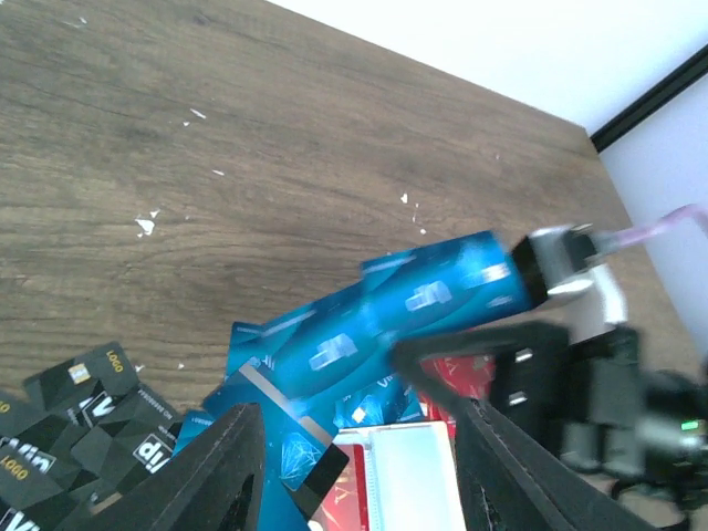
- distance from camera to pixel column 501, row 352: 8.6 inches
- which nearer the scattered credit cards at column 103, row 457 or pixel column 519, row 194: the scattered credit cards at column 103, row 457
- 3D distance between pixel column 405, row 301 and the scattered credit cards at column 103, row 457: 7.9 inches
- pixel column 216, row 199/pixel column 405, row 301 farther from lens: pixel column 216, row 199
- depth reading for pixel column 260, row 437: 3.6 inches
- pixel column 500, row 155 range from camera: 25.6 inches
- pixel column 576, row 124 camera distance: 33.4 inches
